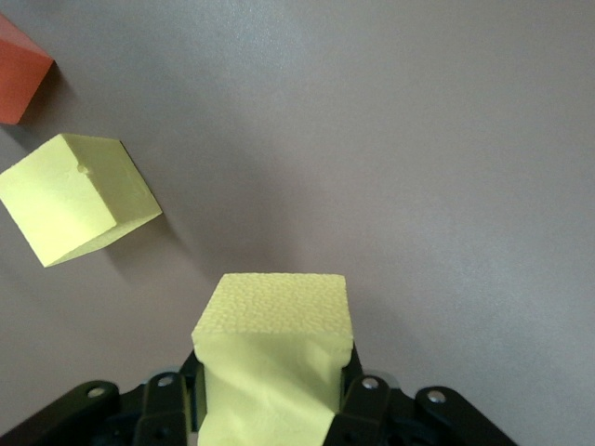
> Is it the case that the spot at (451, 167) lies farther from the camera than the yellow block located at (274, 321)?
yep
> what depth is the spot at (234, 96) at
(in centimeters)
Somewhere near 25.1 cm.
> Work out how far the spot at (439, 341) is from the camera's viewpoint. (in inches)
About 10.5 in from the camera.
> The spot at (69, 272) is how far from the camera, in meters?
Depth: 0.290 m.
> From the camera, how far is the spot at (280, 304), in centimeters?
Depth: 14.5 cm.
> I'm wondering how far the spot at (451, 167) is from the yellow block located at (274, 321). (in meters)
About 0.174 m, straight-line.
